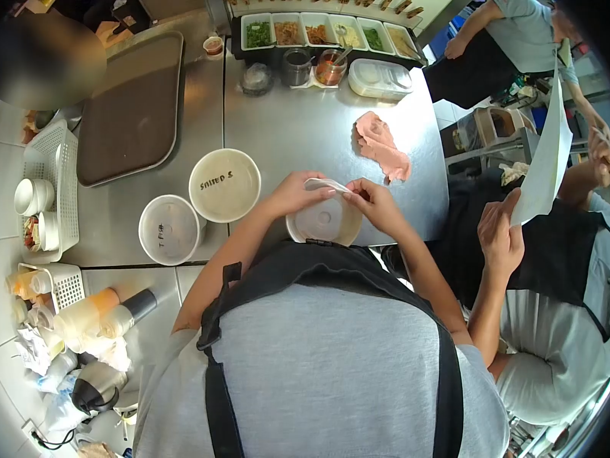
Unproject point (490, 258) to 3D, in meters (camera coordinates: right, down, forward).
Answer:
(0.264, 0.037, 0.252)

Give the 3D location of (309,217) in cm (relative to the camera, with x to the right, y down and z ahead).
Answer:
(0.9, -2.0, 42.0)

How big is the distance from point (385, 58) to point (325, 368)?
625 mm

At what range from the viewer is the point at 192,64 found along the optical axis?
45.7 cm

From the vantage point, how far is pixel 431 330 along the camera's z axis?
175mm

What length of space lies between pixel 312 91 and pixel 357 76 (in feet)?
0.427

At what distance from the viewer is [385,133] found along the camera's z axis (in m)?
0.479

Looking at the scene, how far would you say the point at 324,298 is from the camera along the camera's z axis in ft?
0.683

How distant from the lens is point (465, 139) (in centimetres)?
106.6

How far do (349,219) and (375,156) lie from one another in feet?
0.623

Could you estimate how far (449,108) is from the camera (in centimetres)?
146.9

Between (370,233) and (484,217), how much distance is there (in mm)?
273

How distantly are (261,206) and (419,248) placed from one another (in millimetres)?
267

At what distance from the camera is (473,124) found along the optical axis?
981 mm

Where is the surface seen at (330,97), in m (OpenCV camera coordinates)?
(0.073, -0.344, 0.545)

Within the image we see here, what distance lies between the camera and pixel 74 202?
1.354 feet

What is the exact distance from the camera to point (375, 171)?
51.6 cm

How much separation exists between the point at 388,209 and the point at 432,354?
246mm
